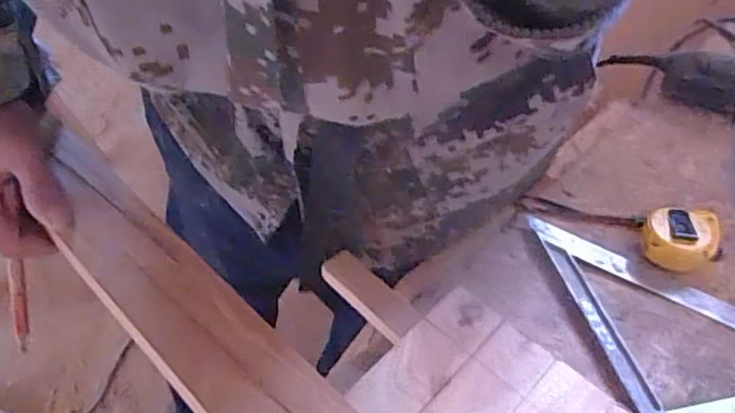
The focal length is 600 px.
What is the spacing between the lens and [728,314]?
51.3cm

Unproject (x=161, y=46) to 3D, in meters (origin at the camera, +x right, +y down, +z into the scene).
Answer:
(-0.086, -0.067, 0.242)

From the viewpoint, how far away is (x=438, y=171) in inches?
19.00

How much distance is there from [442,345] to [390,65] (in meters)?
0.210

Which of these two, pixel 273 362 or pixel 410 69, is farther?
pixel 273 362

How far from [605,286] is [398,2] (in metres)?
0.389

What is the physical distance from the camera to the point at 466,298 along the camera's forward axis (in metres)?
0.433

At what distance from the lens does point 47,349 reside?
1.162 meters

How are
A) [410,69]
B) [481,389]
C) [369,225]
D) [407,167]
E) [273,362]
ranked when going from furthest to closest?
[369,225], [407,167], [481,389], [273,362], [410,69]

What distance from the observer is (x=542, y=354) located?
401 millimetres

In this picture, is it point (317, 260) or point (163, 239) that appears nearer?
point (163, 239)

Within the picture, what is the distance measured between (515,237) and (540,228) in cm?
2.4

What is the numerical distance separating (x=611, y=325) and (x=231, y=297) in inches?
12.34

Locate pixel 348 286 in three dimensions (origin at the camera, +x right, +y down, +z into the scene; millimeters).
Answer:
(-17, 66, 508)

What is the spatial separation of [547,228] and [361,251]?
178mm

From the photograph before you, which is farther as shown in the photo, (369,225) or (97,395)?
(97,395)

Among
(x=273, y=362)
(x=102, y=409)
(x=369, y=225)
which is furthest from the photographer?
(x=102, y=409)

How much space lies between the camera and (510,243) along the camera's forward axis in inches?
22.43

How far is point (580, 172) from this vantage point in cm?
63.0

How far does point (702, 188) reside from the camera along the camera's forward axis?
0.615 metres

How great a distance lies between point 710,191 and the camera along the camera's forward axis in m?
0.611

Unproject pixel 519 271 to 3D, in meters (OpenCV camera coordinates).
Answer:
(0.134, 0.058, 0.551)

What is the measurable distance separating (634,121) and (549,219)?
7.67 inches
